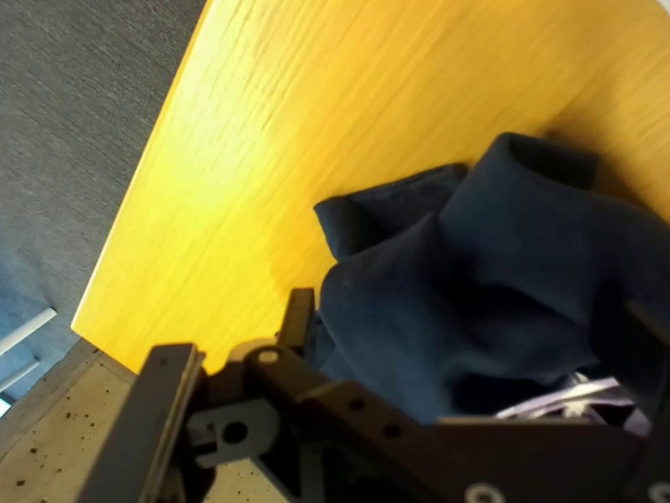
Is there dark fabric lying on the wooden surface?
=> Yes, a crumpled piece of dark fabric is lying on it.
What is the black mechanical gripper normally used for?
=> Grasping and picking up objects
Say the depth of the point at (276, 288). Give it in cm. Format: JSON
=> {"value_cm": 29.1}
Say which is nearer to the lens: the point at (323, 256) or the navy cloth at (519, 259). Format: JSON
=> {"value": "navy cloth at (519, 259)"}
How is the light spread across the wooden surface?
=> It is uneven, with a bright glare on the left part of the wood.
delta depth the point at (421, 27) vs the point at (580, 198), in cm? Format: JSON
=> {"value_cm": 3.7}
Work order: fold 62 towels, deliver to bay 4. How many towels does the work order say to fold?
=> 62 towels
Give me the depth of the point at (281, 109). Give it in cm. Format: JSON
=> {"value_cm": 22.5}
